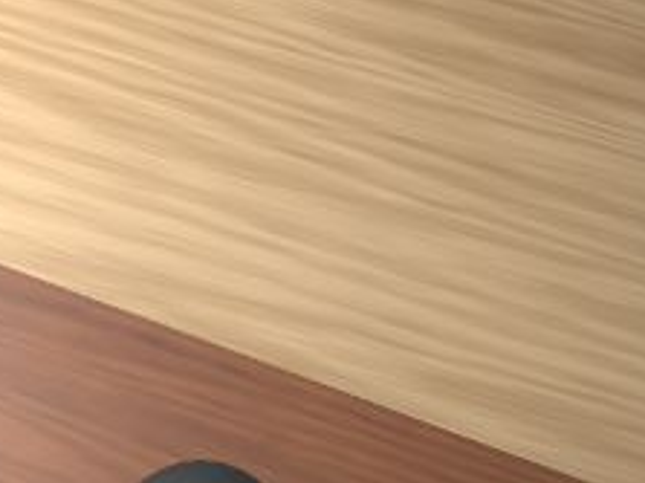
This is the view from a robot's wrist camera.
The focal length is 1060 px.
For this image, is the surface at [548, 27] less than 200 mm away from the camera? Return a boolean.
false
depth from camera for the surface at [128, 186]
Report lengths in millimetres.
about 468 mm
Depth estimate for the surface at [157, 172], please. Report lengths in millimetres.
about 474 mm
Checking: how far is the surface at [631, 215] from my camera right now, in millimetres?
about 493 mm
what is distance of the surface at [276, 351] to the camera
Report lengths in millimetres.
about 441 mm
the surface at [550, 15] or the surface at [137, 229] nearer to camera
the surface at [137, 229]
